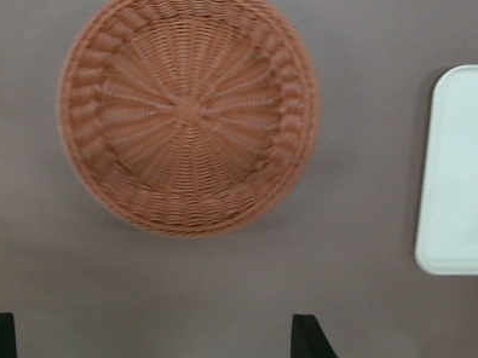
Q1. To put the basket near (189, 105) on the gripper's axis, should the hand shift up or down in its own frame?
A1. up

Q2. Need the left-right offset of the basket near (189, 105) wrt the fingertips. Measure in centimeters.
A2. 1.1 centimeters right

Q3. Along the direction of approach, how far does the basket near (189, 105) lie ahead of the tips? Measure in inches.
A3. around 16.5 inches

